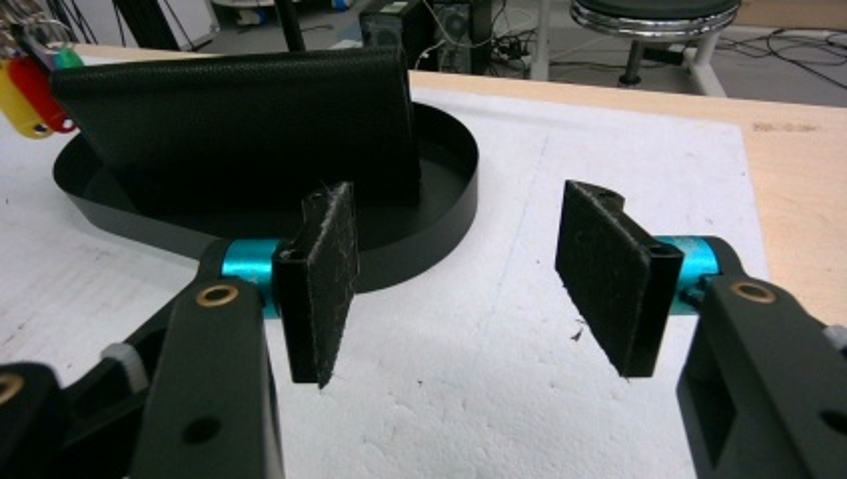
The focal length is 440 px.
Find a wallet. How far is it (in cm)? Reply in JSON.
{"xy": [222, 134], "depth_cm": 23.8}
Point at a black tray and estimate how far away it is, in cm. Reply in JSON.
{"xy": [398, 244], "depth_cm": 20.5}
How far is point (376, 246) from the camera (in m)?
0.247
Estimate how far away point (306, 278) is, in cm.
7.5
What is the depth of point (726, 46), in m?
1.777
